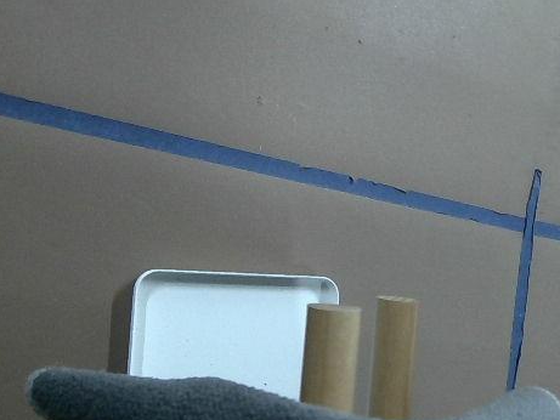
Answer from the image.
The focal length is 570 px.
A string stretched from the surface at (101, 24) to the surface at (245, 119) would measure 80 mm.
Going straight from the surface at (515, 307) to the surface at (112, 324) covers 248 mm.
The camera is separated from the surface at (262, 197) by 293 mm.
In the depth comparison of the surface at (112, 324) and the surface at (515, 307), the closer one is the surface at (112, 324).
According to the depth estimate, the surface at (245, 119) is 292 mm from the camera.
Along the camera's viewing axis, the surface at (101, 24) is 267 mm out.
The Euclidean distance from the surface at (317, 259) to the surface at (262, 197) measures 45 mm.
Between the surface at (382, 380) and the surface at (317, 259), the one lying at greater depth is the surface at (317, 259).
